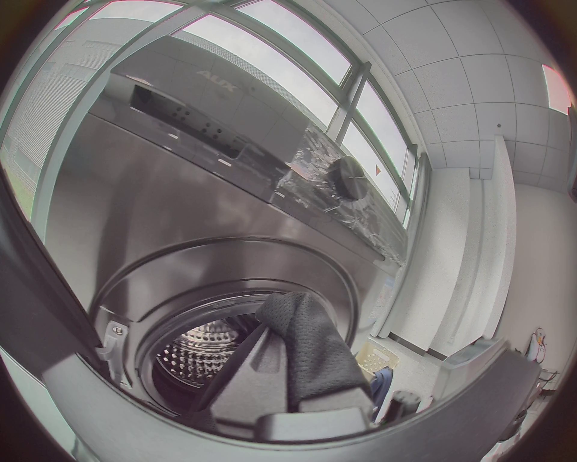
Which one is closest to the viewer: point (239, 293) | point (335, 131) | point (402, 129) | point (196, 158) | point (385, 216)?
point (196, 158)

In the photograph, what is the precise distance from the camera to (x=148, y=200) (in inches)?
4.01

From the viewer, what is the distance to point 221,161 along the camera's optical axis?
124 millimetres

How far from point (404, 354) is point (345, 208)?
2.386 metres

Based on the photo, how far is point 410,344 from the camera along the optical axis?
142.0 centimetres

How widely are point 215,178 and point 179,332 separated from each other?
0.530ft

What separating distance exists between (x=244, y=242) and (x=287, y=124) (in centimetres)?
13.1

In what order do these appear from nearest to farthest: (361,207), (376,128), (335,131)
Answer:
(361,207) → (335,131) → (376,128)

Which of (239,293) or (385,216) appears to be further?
(385,216)

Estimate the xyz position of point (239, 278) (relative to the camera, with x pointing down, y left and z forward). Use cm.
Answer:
(5.1, 5.1, 15.8)

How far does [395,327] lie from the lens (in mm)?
1646

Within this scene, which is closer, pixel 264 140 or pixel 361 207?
pixel 264 140

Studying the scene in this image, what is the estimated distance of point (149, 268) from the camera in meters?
0.110

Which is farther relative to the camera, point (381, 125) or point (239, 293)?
point (381, 125)

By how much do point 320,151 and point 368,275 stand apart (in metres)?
0.229

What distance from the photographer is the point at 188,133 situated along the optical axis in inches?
4.17

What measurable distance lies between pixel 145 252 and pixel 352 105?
1.599 meters

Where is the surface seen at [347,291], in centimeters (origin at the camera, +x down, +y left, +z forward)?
(10.5, -10.1, 24.5)

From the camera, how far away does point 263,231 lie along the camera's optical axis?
157mm

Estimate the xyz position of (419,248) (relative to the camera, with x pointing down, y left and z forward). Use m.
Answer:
(0.255, -1.866, 1.797)

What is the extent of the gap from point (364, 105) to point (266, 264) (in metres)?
1.901

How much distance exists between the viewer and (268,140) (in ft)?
0.442

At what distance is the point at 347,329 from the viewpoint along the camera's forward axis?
0.903 feet
